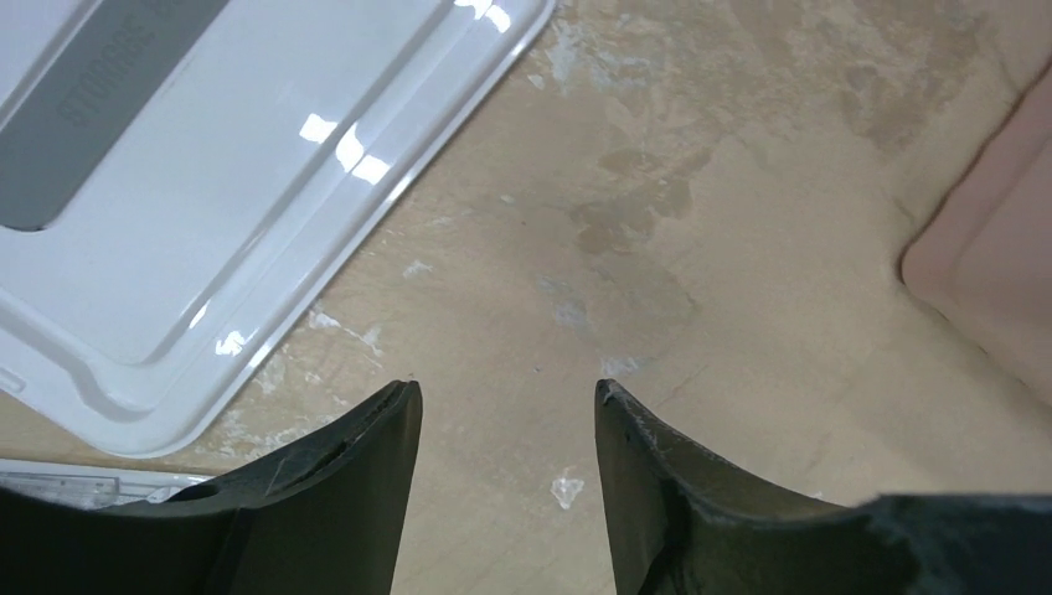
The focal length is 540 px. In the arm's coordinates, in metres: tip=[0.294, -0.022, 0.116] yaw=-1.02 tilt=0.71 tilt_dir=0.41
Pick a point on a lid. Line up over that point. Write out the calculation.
Lid: pixel (225, 127)
Spot straight below the gripper: (490, 327)
Offset right in the image ≈ -0.109 m
Offset up in the image ≈ 0.087 m
Image right, in the arm's axes = (cos(yaw), sin(yaw)) = (cos(-1.02), sin(-1.02)) = (0.523, -0.852)
Image up, in the arm's axes = (-sin(yaw), cos(yaw)) = (0.852, 0.523)
Move = offset right * image right + offset up * image up = -0.109 * (0.523, -0.852) + 0.087 * (0.852, 0.523) = (0.017, 0.138) m
Goal = tip + move = (0.294, -0.022) + (0.017, 0.138) = (0.311, 0.116) m
Length of the move = sqrt(0.017^2 + 0.138^2) = 0.139 m
Lined up before moving (within 0.02 m)? 0.139 >= 0.02, so no
